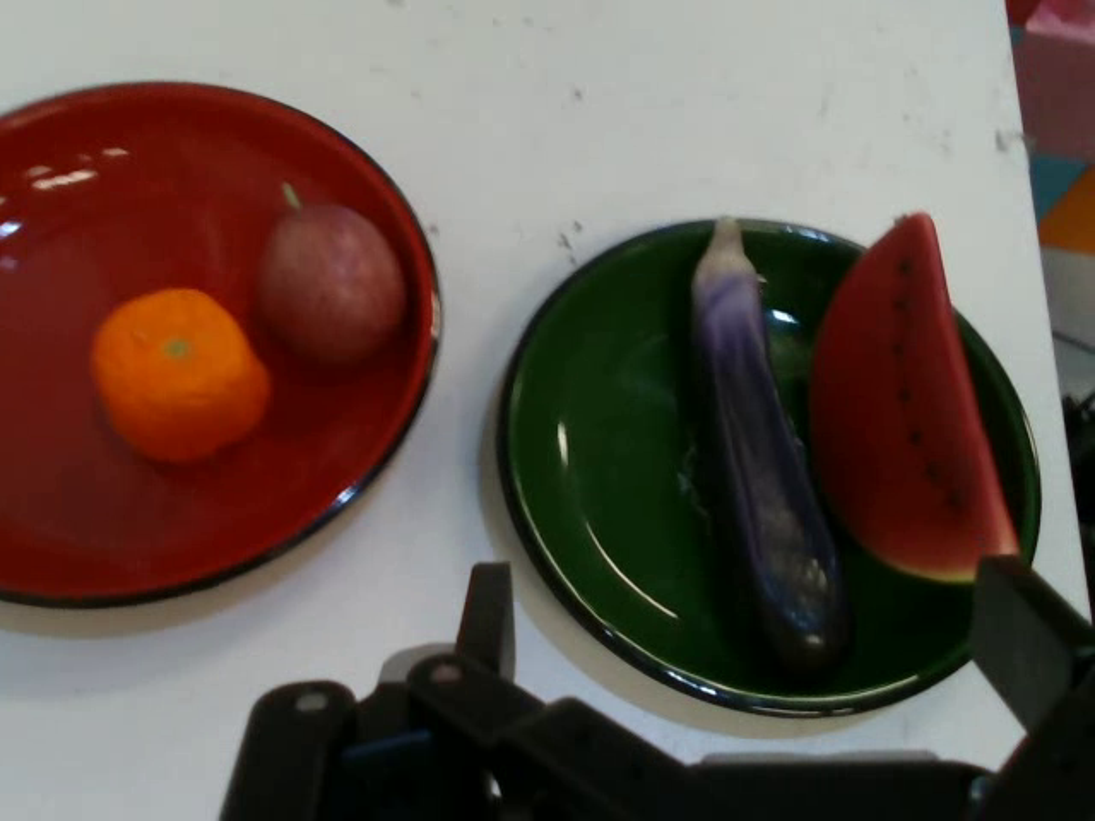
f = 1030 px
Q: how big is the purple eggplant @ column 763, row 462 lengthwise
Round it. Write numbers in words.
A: eighteen centimetres
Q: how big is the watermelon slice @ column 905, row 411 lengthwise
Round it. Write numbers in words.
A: fourteen centimetres
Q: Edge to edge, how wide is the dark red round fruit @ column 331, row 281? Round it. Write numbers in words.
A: six centimetres
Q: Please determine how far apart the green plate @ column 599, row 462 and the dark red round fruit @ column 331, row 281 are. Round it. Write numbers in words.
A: fourteen centimetres
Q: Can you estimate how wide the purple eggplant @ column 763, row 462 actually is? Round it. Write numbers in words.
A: four centimetres
